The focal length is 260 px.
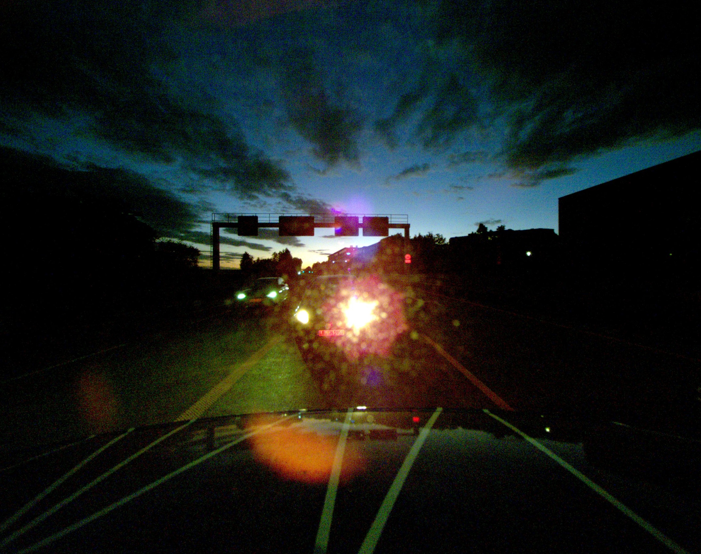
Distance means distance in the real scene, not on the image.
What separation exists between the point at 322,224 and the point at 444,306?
67.2 feet

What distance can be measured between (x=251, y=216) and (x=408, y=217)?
58.5 feet

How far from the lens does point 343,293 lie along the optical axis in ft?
22.4

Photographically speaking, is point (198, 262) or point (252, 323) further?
point (198, 262)

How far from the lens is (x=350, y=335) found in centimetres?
489

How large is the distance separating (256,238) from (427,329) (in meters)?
26.8

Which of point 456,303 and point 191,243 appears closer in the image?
point 456,303

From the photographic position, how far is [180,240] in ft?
85.5

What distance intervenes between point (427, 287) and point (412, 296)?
5705 millimetres

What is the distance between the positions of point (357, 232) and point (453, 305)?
20.1 meters

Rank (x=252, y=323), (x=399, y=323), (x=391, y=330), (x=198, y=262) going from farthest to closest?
(x=198, y=262), (x=252, y=323), (x=399, y=323), (x=391, y=330)

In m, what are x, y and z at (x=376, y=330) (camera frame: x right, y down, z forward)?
(0.75, 1.51, 7.48)

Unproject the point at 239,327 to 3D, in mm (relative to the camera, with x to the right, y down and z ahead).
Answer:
(-3658, 1649, 8668)

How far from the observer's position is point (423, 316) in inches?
367

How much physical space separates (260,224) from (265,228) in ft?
2.48

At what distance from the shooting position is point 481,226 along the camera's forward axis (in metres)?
62.1

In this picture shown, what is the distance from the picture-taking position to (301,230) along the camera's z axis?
30124 mm

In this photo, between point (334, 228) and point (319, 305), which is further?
point (334, 228)

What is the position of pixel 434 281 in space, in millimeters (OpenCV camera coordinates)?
(5788, 289, 17991)

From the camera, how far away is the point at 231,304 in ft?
51.7

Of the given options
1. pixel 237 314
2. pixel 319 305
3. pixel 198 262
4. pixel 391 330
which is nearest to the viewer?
pixel 319 305

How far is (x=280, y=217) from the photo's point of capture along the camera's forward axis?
30.0 metres

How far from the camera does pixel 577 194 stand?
157 feet
